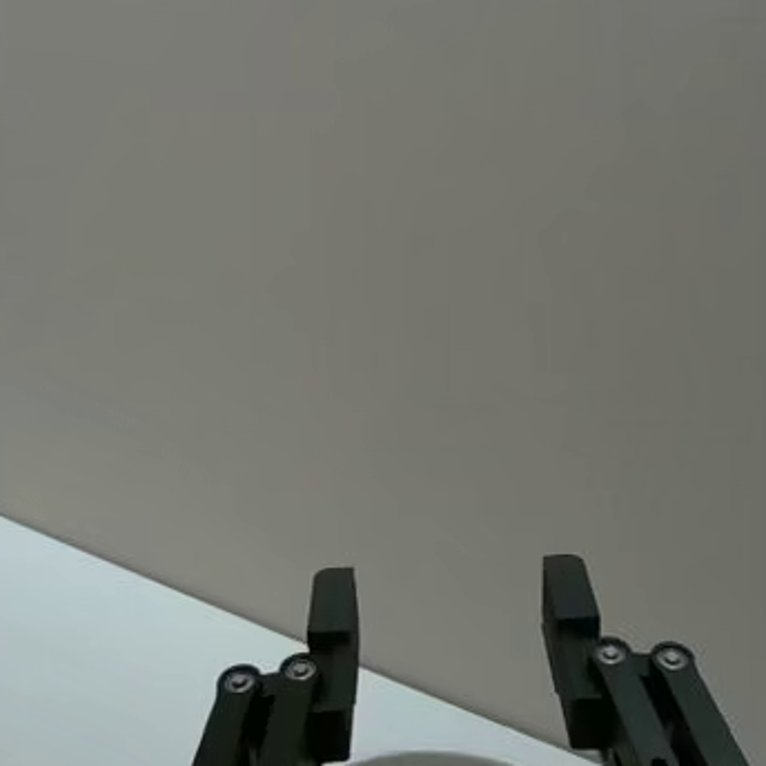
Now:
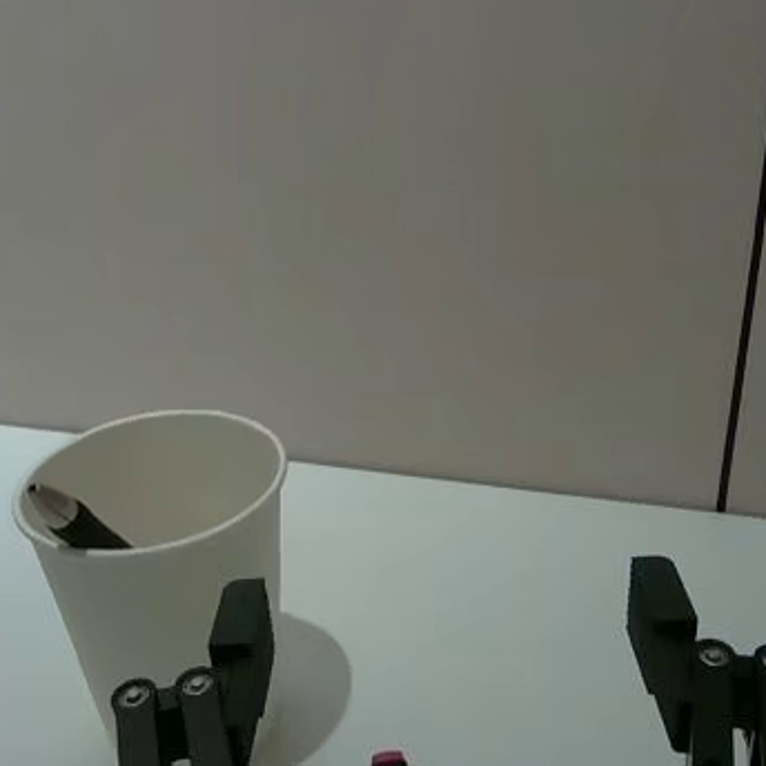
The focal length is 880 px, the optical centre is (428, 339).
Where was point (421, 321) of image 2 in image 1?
[756, 608]
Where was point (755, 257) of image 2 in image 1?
out of view
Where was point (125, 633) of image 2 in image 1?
out of view
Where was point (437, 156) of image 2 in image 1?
out of view
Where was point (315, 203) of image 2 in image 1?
[643, 419]
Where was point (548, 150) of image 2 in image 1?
out of view
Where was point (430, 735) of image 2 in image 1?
out of view
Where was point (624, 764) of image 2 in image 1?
out of view
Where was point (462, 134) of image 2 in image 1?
out of view
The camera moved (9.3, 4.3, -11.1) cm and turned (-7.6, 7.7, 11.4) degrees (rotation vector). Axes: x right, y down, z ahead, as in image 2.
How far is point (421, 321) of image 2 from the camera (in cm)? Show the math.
Match in image 1: (756, 608)
Lens distortion: small
Corrected for the turn = (756, 608) rotated by (7.6, -7.7, -11.4) degrees = (653, 423)
Shift in x = 653 - 421 = 232 px
Pixels from centre = 653 - 428 = 225 px
Depth = (focal length * move right - pixels from centre * move ahead) / shift = (880 * 9.3 - 225 * (-11.1)) / 232 = (8184 - (-2497.5)) / 232 = 10681.5 / 232 = 46.0 cm
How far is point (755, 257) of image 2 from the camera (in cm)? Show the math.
Match in image 1: out of view, so can't triangulate
Depth ≈ 40.0 cm
